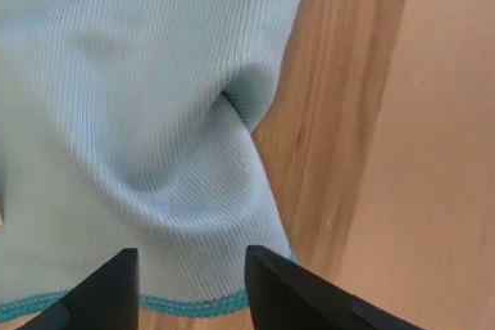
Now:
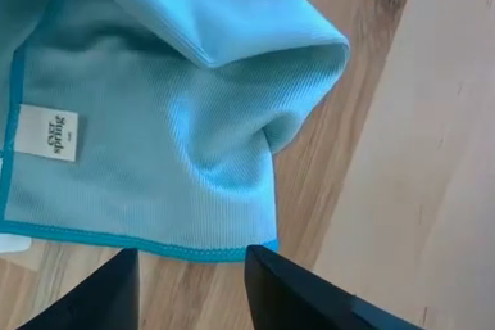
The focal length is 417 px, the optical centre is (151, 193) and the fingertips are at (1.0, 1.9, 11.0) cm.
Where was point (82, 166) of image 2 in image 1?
[9, 226]
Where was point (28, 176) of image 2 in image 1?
out of view
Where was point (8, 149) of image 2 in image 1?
out of view
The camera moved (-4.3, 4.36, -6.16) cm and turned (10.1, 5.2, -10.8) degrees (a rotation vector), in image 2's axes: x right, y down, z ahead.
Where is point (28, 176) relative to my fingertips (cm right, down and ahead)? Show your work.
Same point in image 1: out of view, so can't triangulate
Depth ≈ 21.4 cm
Right of the camera = (x - centre x) × depth / focal length = (28 - 151) × 21.4 / 417 = -6.3 cm
Down from the camera = (y - centre y) × depth / focal length = (176 - 193) × 21.4 / 417 = -0.9 cm
Offset = (right, down, depth) - fingertips = (-6.3, -0.9, 21.4) - (1.0, 1.9, 11.0) = (-7.3, -2.8, 10.4) cm
If I closed now, would that point be between the fingertips? no
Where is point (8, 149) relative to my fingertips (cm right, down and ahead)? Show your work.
Same point in image 1: out of view, so can't triangulate
Depth ≈ 21.5 cm
Right of the camera = (x - centre x) × depth / focal length = (8 - 151) × 21.5 / 417 = -7.4 cm
Down from the camera = (y - centre y) × depth / focal length = (149 - 193) × 21.5 / 417 = -2.3 cm
Offset = (right, down, depth) - fingertips = (-7.4, -2.3, 21.5) - (1.0, 1.9, 11.0) = (-8.4, -4.2, 10.5) cm
If I closed now, would that point be between the fingertips? no
